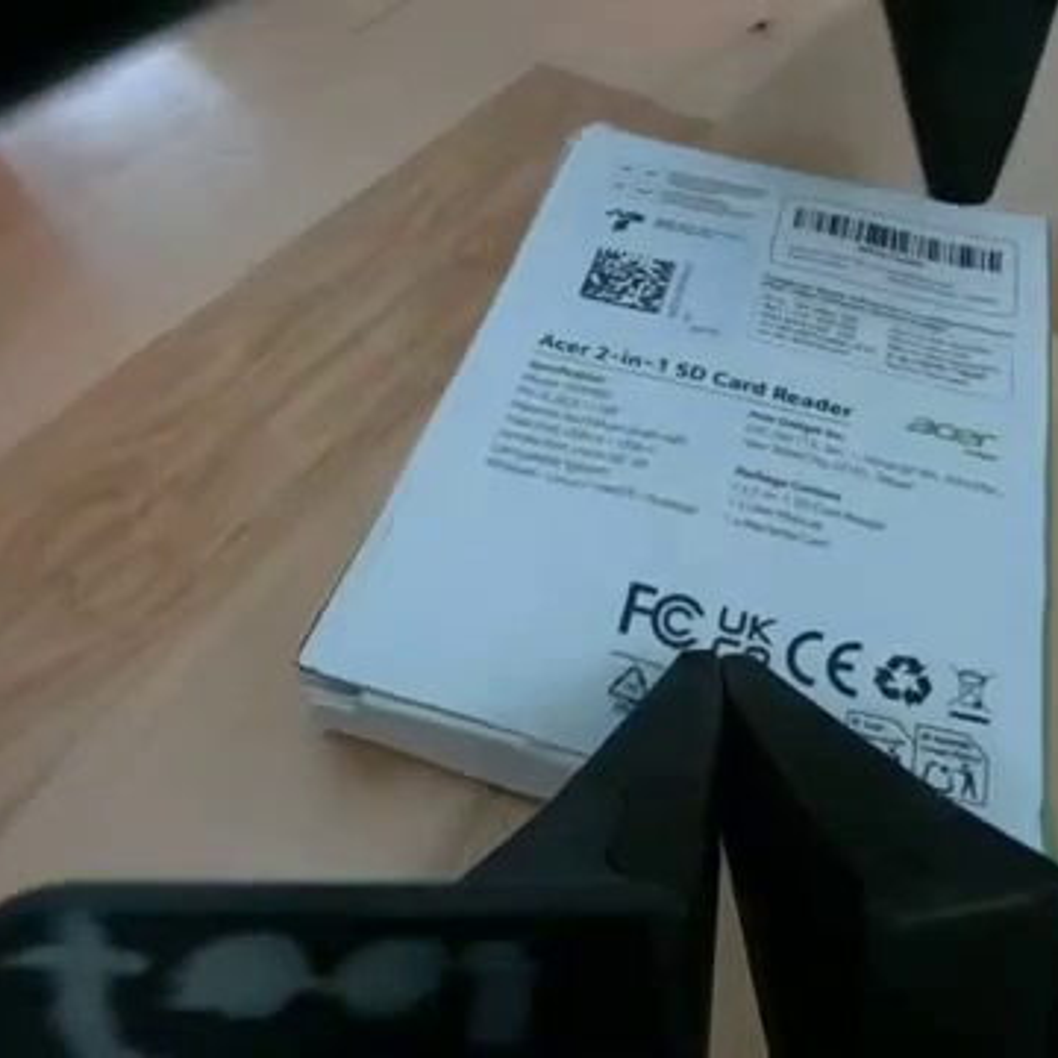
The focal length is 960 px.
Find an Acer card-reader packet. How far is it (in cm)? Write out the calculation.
Location: (724, 471)
Opposite edges: (419, 446), (1047, 509)
Apparent span = √((1047 - 419)² + (509 - 446)²) = 631 px
Actual span ≈ 9.0 cm
Distance from the camera = focal length · actual span / apparent span = 960 · 9.0 / 631 = 13.7 cm
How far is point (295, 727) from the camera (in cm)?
11.8
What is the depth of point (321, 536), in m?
0.13
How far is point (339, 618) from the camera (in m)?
0.12
